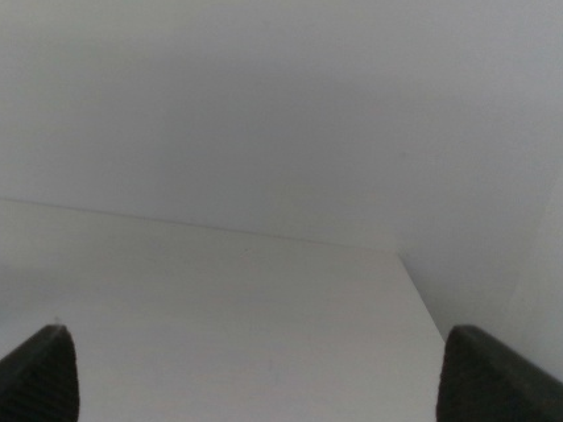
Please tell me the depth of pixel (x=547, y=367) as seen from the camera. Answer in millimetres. 625 mm from the camera.
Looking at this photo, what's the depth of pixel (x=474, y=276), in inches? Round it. Depth: 28 in.
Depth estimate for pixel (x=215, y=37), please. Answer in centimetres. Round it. The camera is 58 cm from pixel (x=215, y=37).
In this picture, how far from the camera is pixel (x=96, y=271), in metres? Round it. It's roughly 0.53 m from the lens.
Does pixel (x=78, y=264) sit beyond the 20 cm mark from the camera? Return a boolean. true
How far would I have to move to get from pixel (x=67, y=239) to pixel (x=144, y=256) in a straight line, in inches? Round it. Around 3 in.
